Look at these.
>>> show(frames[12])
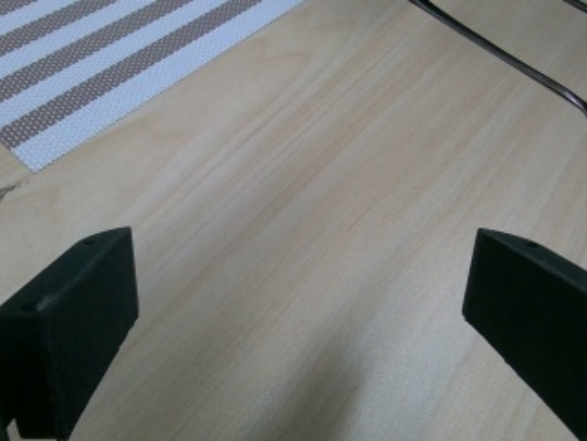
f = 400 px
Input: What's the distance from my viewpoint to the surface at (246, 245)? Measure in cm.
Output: 14.5
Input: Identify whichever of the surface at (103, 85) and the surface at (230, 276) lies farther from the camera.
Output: surface at (103, 85)
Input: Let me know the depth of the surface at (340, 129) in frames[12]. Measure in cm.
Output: 18.0
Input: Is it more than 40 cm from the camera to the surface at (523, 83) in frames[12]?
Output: No.
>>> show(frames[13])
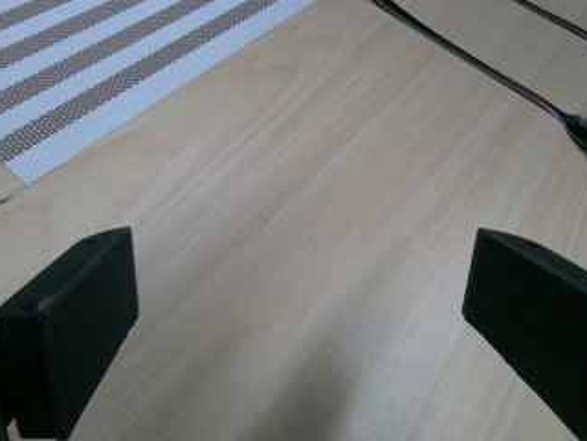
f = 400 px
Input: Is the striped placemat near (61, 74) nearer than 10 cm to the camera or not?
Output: No.
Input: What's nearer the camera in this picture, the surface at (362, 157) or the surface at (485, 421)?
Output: surface at (485, 421)
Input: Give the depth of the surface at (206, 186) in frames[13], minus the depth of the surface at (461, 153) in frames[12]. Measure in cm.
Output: -2.8
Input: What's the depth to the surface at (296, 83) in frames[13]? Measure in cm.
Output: 20.1
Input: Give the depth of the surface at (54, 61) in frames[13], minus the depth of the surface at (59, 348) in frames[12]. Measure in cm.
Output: 11.5
